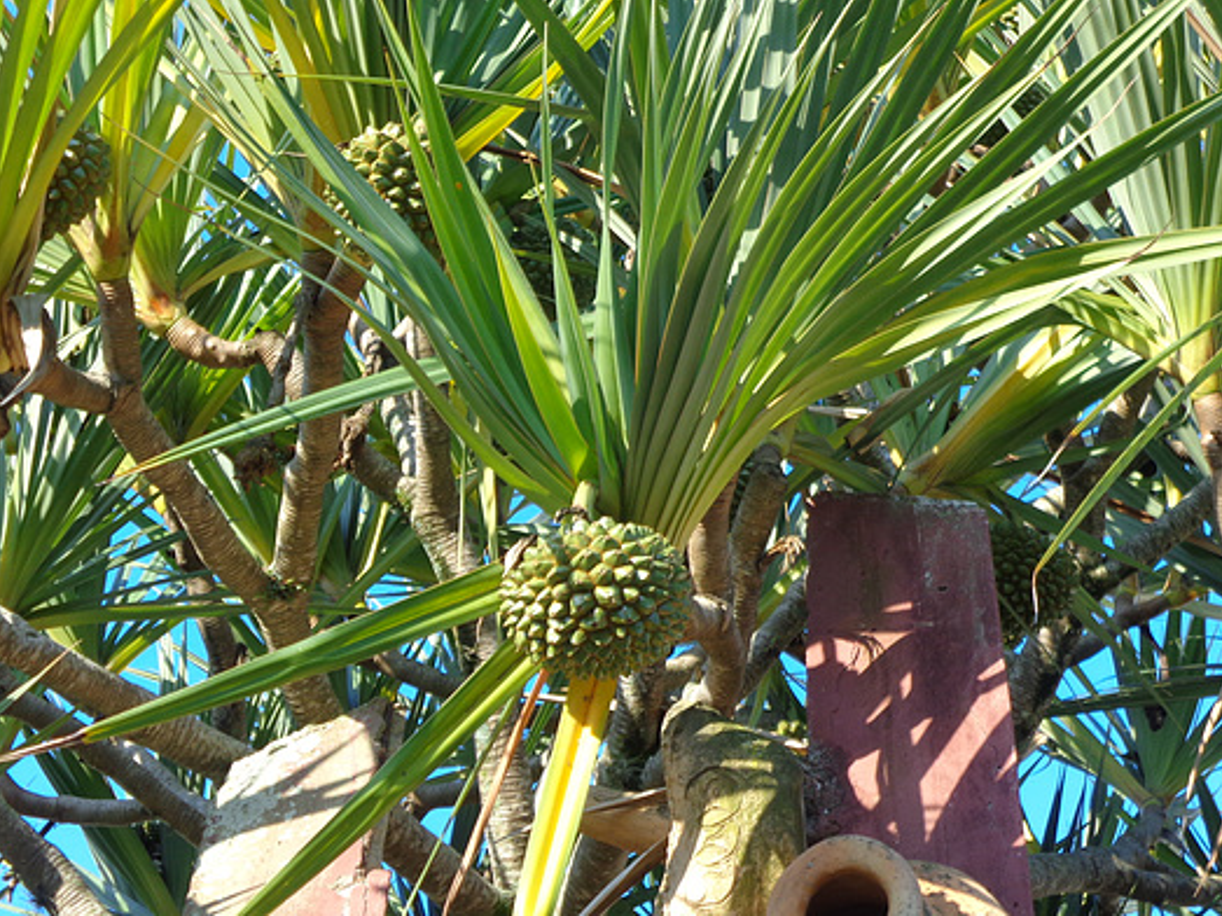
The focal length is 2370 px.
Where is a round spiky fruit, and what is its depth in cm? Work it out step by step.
Location: (596, 599)
Edge pixels: (498, 613), (692, 587)
Size in pixels = sqrt((692 - 498)^2 + (613 - 587)^2) = 196 px
Physical size ≈ 17.5 cm
Depth = focal length * physical size / size in pixels = 2370 * 17.5 / 196 = 211.6 cm
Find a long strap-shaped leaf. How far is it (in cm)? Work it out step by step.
Location: (321, 650)
Edge pixels: (87, 739), (498, 580)
Size in pixels = sqrt((498 - 87)^2 + (739 - 580)^2) = 441 px
Physical size ≈ 40.8 cm
Depth = focal length * physical size / size in pixels = 2370 * 40.8 / 441 = 219.3 cm
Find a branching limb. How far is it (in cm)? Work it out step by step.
Location: (197, 496)
Edge pixels: (99, 286), (318, 716)
Size in pixels = sqrt((318 - 99)^2 + (716 - 286)^2) = 483 px
Physical size ≈ 58.9 cm
Depth = focal length * physical size / size in pixels = 2370 * 58.9 / 483 = 289.0 cm
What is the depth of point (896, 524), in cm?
275.8
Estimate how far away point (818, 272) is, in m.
2.230
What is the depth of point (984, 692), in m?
2.637
